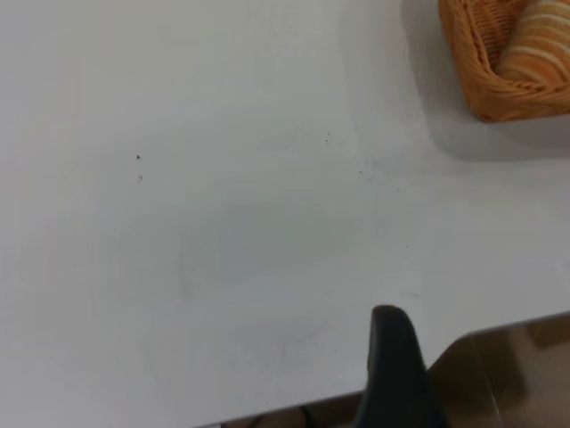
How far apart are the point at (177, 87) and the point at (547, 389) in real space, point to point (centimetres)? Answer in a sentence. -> It's about 105 centimeters.
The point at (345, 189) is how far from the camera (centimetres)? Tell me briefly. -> 47 centimeters from the camera.
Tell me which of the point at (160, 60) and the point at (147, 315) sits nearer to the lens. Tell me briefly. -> Going with the point at (147, 315).
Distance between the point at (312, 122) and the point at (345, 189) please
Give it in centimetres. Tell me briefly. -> Looks like 7 centimeters.
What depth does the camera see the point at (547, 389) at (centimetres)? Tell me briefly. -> Roughly 118 centimeters from the viewpoint.
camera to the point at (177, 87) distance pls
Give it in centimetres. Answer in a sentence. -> Its depth is about 51 centimeters.
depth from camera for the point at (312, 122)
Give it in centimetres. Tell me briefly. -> About 49 centimeters.
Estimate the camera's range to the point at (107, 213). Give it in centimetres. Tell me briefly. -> 46 centimeters, roughly.
